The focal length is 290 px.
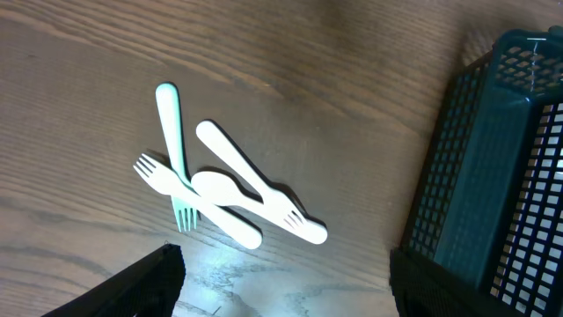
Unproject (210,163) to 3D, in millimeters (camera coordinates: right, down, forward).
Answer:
(-81, 5, 318)

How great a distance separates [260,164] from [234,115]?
61 mm

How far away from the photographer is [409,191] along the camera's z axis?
0.33 meters

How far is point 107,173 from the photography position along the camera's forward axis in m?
0.31

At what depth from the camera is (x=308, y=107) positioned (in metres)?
0.32

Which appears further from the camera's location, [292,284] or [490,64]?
[292,284]

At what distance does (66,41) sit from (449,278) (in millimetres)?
401

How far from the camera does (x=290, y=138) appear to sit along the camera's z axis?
0.32m

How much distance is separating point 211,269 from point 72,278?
154 millimetres

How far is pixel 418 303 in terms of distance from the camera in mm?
80

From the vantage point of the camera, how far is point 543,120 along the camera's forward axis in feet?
1.02

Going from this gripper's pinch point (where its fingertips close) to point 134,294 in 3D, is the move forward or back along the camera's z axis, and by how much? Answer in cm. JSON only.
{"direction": "back", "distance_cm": 2.5}

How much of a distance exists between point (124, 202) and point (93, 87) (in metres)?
0.13

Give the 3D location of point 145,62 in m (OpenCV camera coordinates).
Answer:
(-0.153, -0.107, 0.314)

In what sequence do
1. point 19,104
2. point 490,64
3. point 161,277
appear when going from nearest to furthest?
1. point 161,277
2. point 490,64
3. point 19,104

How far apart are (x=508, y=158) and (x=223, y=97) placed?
333 mm

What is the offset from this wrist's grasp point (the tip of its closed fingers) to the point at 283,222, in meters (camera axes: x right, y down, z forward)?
(0.001, 0.034, 0.213)

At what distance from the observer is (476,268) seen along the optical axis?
0.33 m

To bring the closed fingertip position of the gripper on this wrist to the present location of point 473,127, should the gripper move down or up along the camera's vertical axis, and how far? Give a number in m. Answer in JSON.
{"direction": "up", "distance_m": 0.061}

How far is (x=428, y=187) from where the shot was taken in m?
0.30

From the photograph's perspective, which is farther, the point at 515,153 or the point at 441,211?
the point at 515,153

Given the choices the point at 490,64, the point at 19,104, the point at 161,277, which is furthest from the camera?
the point at 19,104

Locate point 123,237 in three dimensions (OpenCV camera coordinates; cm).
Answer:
(-17.8, 8.7, 31.5)

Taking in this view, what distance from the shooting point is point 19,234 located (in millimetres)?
310

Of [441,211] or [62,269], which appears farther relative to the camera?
[62,269]

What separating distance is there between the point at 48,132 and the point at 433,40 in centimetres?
44.5

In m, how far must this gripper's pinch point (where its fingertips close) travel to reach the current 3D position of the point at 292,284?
0.25
